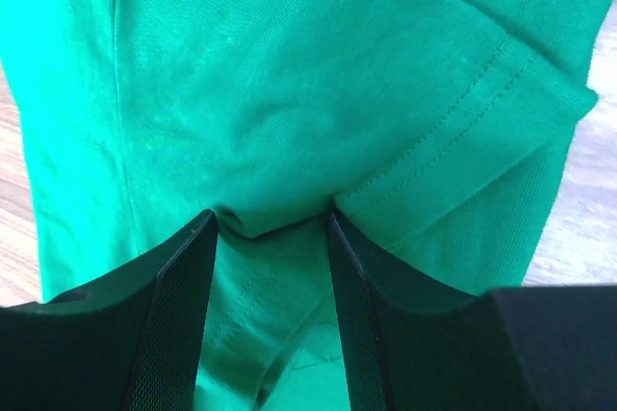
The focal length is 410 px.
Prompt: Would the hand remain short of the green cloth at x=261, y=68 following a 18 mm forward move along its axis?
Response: Yep.

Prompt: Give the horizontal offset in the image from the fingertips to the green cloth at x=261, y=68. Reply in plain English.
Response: The side-to-side move that centers the gripper on the green cloth at x=261, y=68 is 2 mm left.

